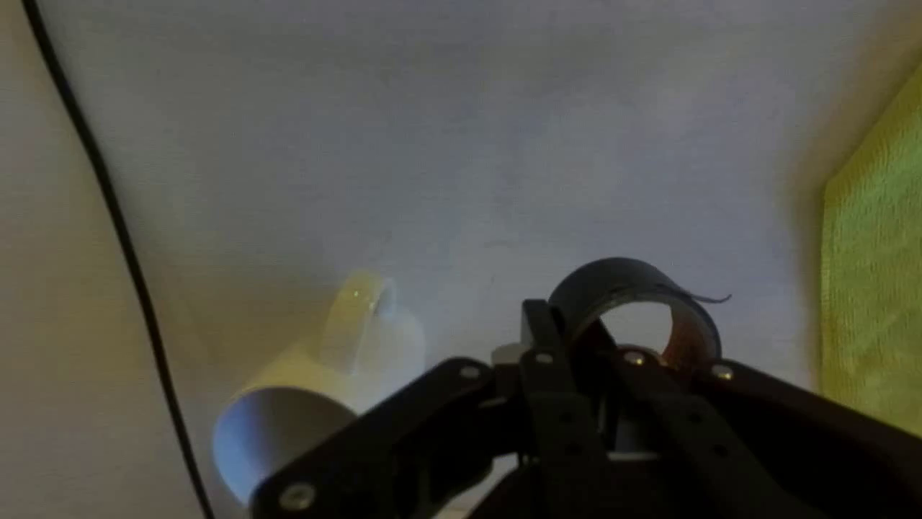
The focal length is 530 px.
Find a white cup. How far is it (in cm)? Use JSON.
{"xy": [343, 368], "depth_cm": 21.5}
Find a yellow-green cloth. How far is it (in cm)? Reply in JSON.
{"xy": [872, 217], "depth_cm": 24.6}
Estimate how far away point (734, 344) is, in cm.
28.3
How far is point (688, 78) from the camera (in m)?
0.240
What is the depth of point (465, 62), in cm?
25.3
